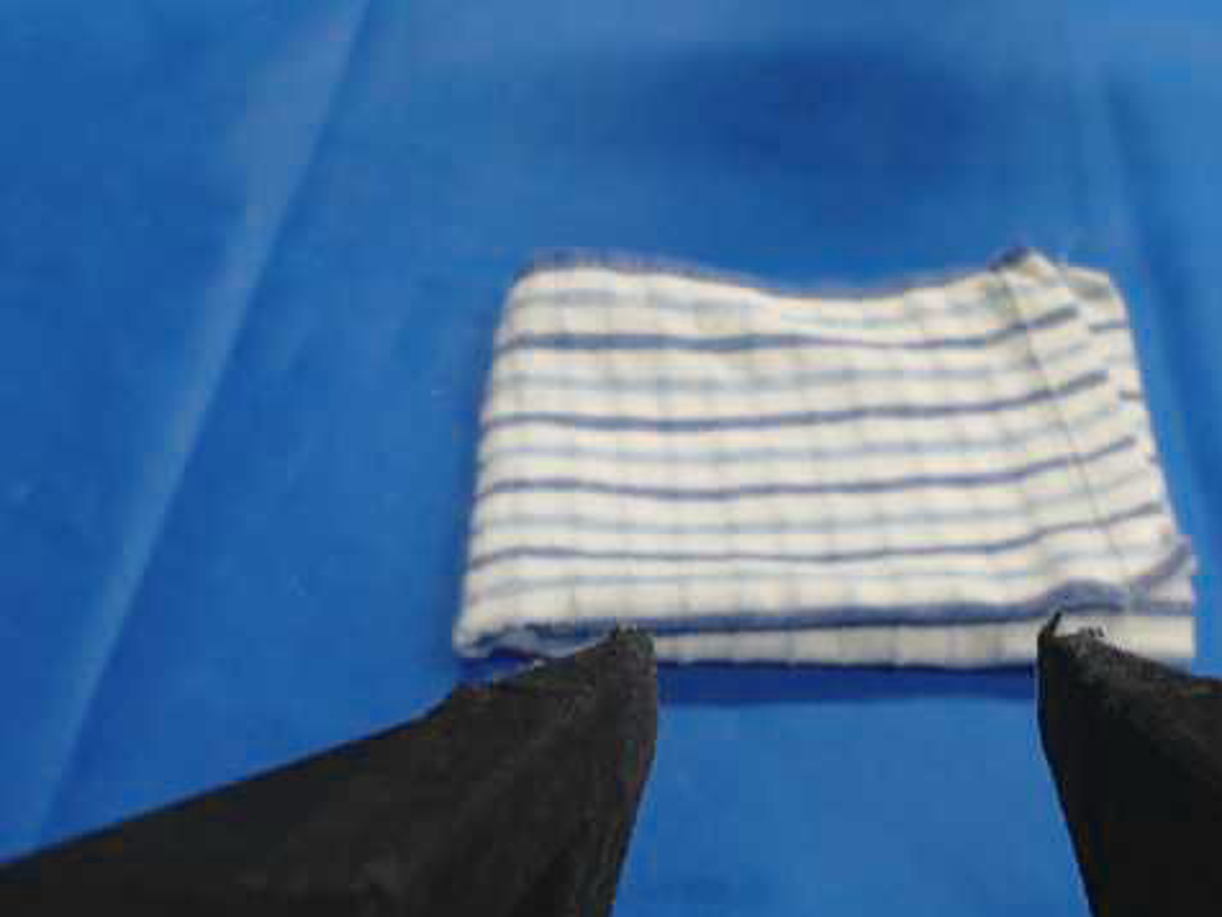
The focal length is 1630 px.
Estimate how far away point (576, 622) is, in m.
0.403
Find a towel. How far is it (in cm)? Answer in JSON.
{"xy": [822, 466], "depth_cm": 44.5}
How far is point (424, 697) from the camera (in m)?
0.401
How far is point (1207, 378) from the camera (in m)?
0.481
